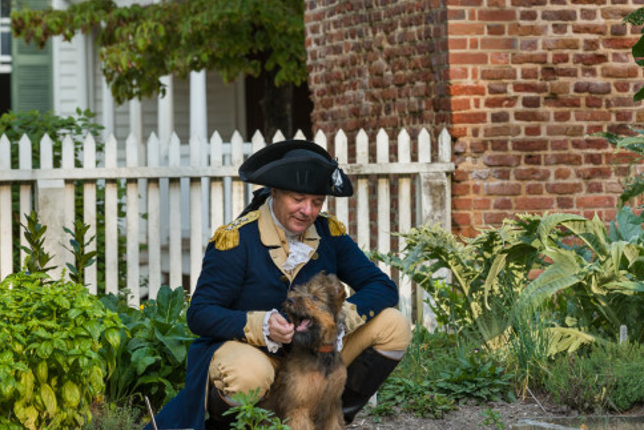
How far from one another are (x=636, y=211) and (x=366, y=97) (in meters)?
2.79

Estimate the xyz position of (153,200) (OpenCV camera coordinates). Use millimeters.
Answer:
(-1185, -103, 14929)

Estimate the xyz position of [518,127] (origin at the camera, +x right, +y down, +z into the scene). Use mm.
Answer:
(1425, -638, 15392)

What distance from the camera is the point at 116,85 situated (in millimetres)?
27178

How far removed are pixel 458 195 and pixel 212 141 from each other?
1.81m

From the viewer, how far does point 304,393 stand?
800cm

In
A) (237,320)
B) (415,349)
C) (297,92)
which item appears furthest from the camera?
(297,92)

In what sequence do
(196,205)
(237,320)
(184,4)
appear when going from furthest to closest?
(184,4)
(196,205)
(237,320)

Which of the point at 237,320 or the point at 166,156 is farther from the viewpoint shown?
the point at 166,156

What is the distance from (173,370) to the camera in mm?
10673

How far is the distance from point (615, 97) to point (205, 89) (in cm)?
1742

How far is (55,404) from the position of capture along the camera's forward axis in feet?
23.9

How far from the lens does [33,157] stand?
17146 mm

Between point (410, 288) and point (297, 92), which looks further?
point (297, 92)

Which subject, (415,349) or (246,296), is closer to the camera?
(246,296)

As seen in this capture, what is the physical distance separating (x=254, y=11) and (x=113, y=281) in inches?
372

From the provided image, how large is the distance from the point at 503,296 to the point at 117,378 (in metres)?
2.64

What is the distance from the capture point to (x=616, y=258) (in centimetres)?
1124

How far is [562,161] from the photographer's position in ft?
50.8

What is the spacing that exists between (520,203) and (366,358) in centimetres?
667

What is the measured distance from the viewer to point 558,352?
11244mm

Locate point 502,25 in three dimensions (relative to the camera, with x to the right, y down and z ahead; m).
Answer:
(1.30, -1.36, 15.30)

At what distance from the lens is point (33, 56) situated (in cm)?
3630
